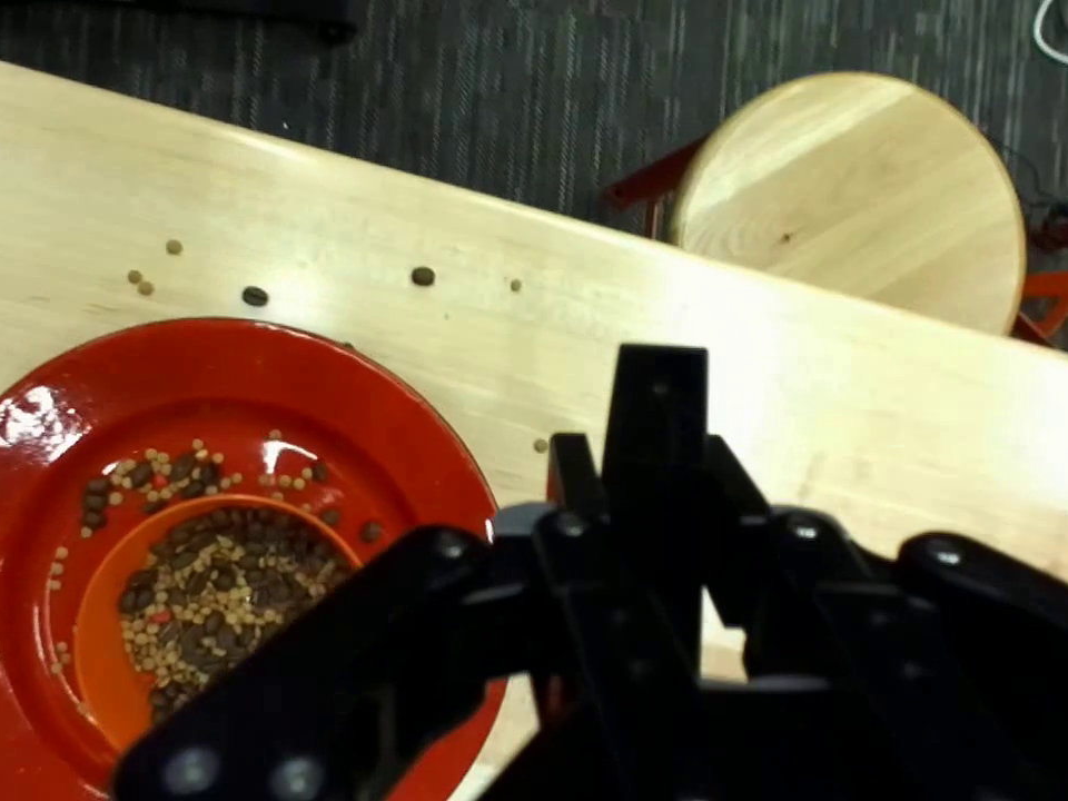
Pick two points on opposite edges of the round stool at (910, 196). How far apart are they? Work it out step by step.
True size ≈ 31.2 cm
Edges: (705, 141), (1023, 227)
Size in the image = √((1023 - 705)² + (227 - 141)²) = 329 px
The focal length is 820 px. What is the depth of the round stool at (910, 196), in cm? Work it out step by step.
Depth = focal length · true size / size in the image = 820 · 31.2 / 329 = 77.8 cm
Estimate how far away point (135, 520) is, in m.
0.365
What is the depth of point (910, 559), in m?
0.119
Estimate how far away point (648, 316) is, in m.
0.391
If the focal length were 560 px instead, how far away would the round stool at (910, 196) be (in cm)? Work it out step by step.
Depth = focal length · true size / size in the image = 560 · 31.2 / 329 = 53.1 cm
